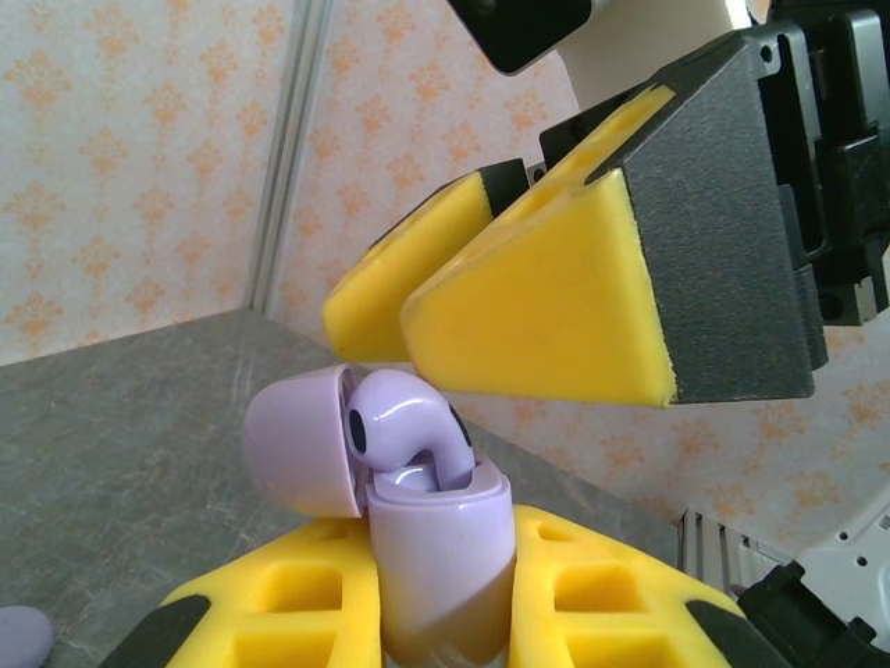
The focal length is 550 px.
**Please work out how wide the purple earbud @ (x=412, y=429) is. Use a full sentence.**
A grasp on the purple earbud @ (x=412, y=429) requires a jaw opening of about 12 millimetres.

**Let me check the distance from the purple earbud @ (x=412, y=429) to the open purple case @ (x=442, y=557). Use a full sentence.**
From the purple earbud @ (x=412, y=429) to the open purple case @ (x=442, y=557) it is 17 millimetres.

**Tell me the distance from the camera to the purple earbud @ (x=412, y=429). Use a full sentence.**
From the lens, the purple earbud @ (x=412, y=429) is about 76 millimetres away.

